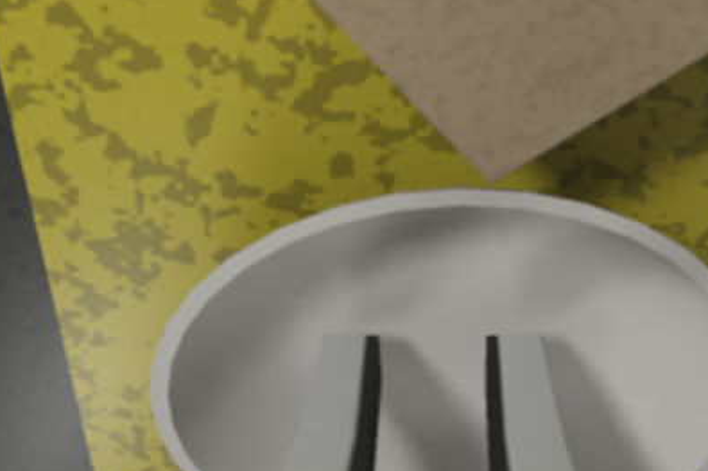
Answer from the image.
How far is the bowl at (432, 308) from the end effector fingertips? about 9 millimetres
